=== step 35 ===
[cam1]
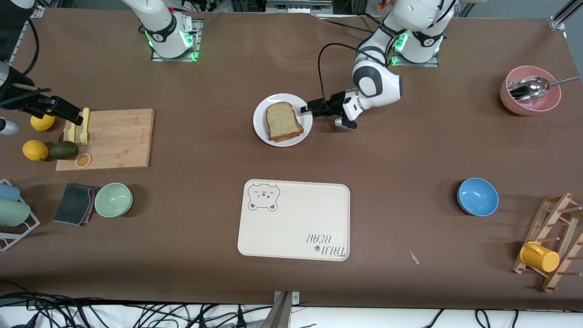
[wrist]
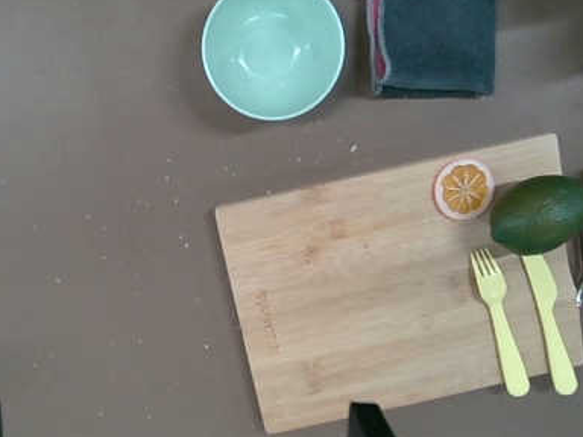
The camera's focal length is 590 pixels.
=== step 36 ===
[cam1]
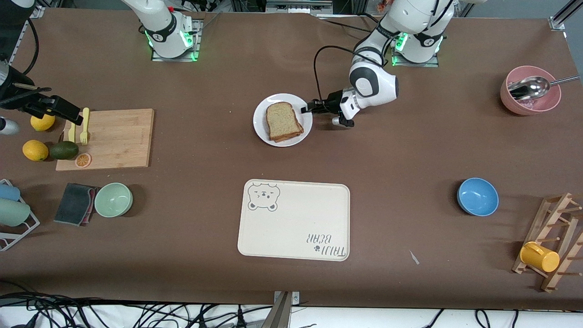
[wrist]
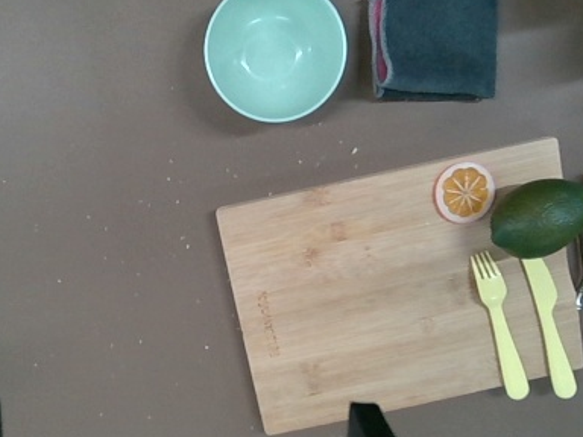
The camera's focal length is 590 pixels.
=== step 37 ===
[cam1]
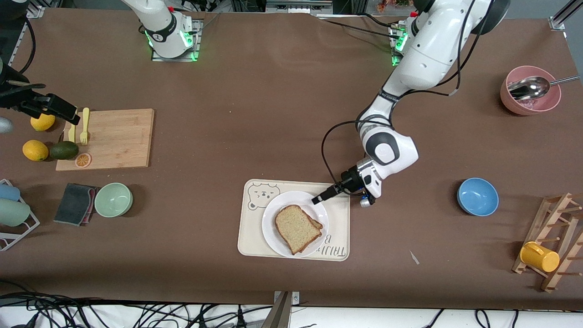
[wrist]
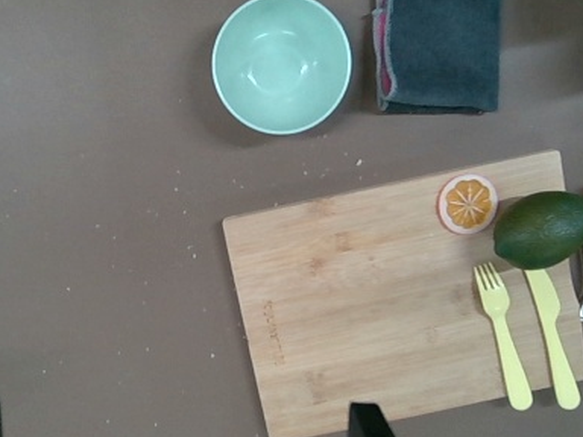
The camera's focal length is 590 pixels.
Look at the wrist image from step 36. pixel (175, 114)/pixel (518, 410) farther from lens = Pixel (518, 410)
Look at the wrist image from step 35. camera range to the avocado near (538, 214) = 0.527 m
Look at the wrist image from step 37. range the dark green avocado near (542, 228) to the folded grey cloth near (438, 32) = 0.197 m
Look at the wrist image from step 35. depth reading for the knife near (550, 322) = 0.610 m
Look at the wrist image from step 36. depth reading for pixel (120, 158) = 0.543 m
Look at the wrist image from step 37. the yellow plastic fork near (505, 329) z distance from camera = 0.609 m
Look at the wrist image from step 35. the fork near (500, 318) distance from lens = 0.602 m
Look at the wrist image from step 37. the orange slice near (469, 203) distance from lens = 0.582 m
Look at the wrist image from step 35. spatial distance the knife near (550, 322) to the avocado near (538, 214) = 0.141 m
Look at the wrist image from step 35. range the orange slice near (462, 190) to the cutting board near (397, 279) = 0.104 m
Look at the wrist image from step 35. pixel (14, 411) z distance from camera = 0.575 m
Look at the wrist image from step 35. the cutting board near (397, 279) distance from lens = 0.585 m
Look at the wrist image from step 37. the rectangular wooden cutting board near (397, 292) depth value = 0.593 m
